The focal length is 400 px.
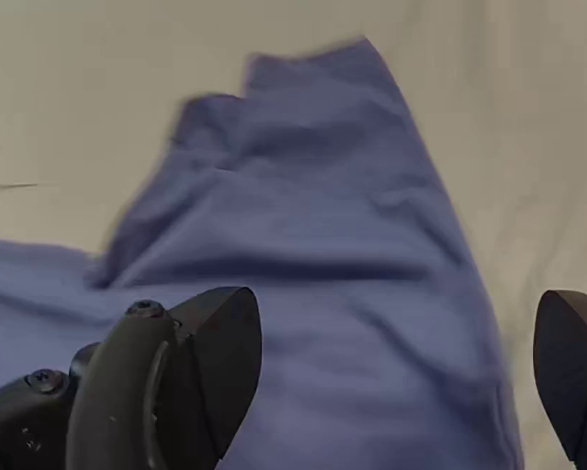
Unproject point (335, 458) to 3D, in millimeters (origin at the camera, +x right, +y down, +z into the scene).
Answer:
(12, 100, 167)

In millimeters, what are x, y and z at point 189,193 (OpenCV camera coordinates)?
(-58, -21, 225)

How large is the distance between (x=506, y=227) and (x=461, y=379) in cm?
7.3

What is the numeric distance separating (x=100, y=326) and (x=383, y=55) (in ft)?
0.782

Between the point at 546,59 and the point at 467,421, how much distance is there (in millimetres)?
196

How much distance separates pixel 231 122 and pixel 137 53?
5.60 inches

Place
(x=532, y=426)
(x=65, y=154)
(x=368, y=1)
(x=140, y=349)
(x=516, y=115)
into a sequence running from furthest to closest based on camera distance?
(x=65, y=154) → (x=368, y=1) → (x=516, y=115) → (x=532, y=426) → (x=140, y=349)

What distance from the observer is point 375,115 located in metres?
0.204

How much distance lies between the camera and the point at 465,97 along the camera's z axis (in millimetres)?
194

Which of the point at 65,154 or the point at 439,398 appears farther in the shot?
the point at 65,154

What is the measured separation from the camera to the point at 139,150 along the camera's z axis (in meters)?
0.265

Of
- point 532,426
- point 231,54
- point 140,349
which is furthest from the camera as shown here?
point 231,54

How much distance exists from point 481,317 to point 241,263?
4.53 inches

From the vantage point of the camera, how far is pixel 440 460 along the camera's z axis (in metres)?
0.153

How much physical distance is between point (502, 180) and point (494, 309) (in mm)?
63

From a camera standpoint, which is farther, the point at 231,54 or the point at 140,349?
the point at 231,54

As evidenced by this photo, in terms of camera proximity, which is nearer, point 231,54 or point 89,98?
point 231,54

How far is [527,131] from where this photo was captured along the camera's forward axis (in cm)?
17.6

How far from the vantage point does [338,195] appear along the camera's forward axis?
19.6cm

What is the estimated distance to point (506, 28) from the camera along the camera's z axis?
0.640ft

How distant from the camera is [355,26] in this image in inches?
9.20

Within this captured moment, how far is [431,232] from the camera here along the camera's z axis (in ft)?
0.572

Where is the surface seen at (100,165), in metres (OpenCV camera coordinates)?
(-0.140, -0.040, 0.275)
